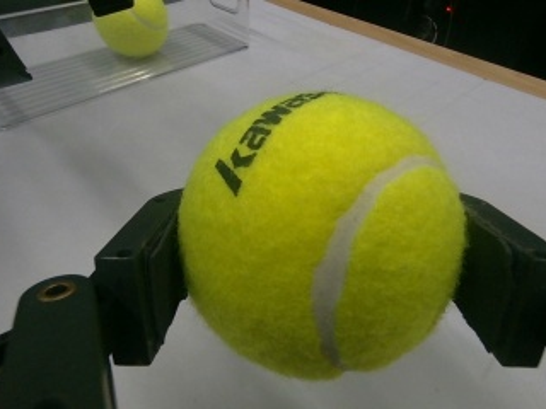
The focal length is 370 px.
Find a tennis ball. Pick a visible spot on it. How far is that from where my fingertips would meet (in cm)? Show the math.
Where the fingertips would meet: at (311, 225), depth ~ 11.2 cm
Tennis ball: at (321, 213), depth ~ 5.3 cm
Forward = object depth - fingertip depth = 5.3 - 11.2 = -5.9 cm
Right of the fingertips ~ -0.3 cm
Down from the fingertips ~ -0.5 cm
Total distance = sqrt(forward**2 + right**2 + down**2) = sqrt((-5.9)**2 + (-0.3)**2 + (-0.5)**2) = 5.9 cm
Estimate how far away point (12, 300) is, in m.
0.169
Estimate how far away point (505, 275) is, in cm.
6.5
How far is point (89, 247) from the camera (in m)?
0.193
